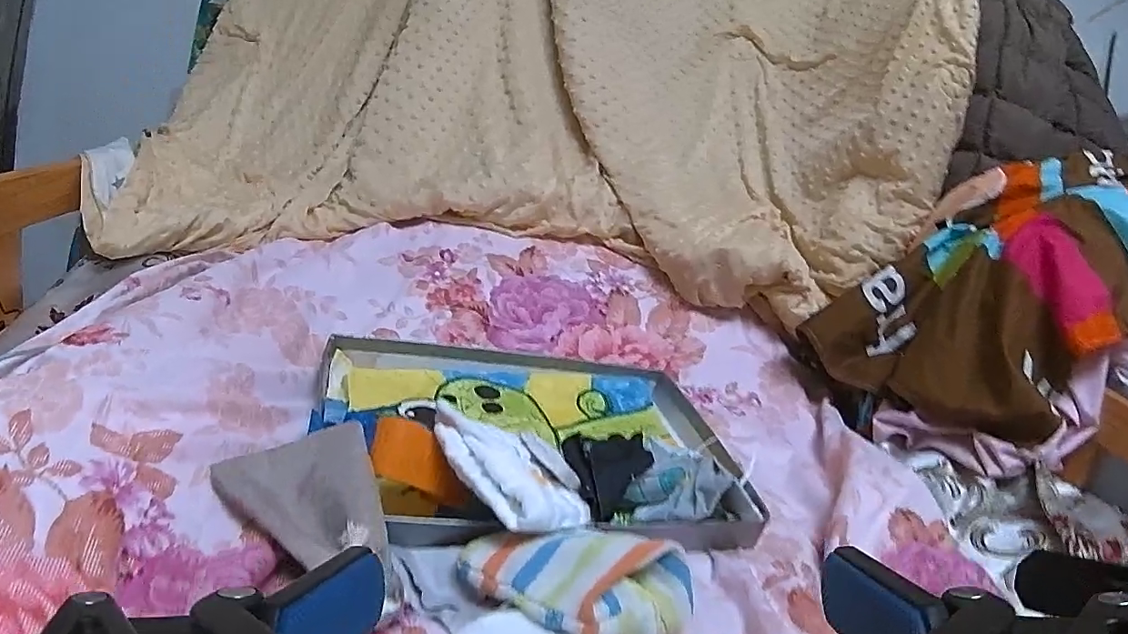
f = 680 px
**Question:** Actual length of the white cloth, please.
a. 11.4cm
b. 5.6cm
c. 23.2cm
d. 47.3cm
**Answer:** a

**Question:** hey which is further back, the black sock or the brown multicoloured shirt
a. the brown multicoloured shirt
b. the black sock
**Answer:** a

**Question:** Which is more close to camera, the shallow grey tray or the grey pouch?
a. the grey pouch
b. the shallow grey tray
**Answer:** a

